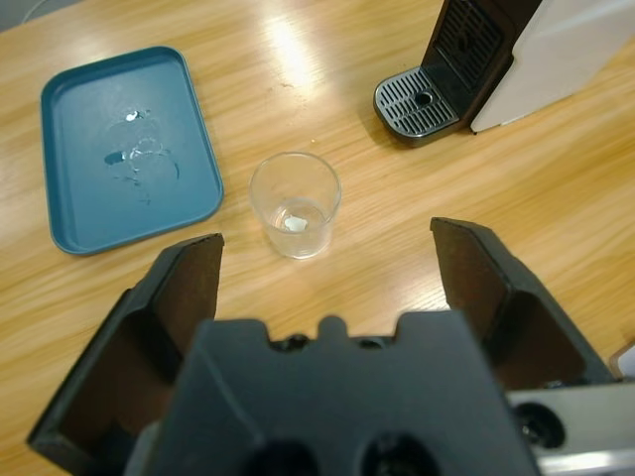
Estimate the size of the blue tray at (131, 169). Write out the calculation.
Physical size: about 17.1 cm
Edge pixels: (45, 172), (204, 125)
Apparent size = sqrt((204 - 45)^2 + (172 - 125)^2) = 166 px
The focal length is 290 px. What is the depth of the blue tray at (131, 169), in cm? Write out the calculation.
Depth = focal length * physical size / apparent size = 290 * 17.1 / 166 = 29.9 cm
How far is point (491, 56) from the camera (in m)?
0.257
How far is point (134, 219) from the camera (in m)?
0.301
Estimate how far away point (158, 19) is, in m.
0.376
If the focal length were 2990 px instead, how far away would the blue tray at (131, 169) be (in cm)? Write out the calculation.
Depth = focal length * physical size / apparent size = 2990 * 17.1 / 166 = 308.0 cm
